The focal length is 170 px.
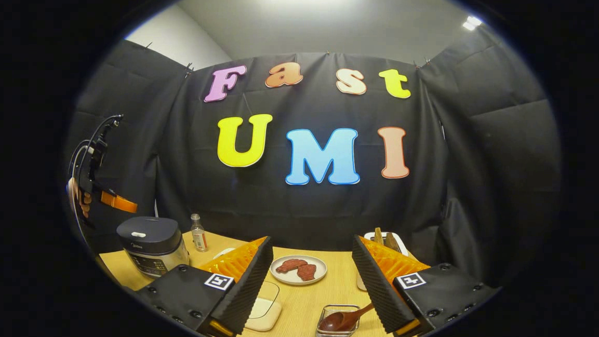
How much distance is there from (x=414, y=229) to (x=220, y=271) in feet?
3.25

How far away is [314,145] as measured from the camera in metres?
0.80

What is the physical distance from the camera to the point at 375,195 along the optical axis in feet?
2.48

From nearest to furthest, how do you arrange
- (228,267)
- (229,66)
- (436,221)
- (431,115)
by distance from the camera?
(228,267), (436,221), (431,115), (229,66)

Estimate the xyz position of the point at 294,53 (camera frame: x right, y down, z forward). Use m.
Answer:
(-0.057, -0.884, 0.877)

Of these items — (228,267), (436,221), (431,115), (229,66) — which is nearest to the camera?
(228,267)

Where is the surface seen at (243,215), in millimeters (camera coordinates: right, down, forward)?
(-298, 276, 808)

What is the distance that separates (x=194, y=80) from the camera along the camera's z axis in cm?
90.4

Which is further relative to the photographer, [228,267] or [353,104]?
[353,104]

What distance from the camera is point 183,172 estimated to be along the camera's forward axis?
863 mm

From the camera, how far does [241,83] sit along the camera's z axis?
2.858 ft

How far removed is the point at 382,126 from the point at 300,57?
739mm

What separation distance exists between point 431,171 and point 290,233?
85.7 centimetres

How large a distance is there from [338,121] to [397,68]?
2.500 ft

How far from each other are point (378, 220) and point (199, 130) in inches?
46.06

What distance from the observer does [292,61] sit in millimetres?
868

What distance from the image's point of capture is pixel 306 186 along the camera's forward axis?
78.8cm

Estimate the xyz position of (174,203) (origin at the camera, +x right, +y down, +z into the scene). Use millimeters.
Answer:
(-793, 242, 809)

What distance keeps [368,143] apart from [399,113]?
32.1 cm

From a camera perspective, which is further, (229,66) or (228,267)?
(229,66)

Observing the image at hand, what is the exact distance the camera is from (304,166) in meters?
0.80

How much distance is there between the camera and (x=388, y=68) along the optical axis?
0.85m

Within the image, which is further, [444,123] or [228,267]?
[444,123]
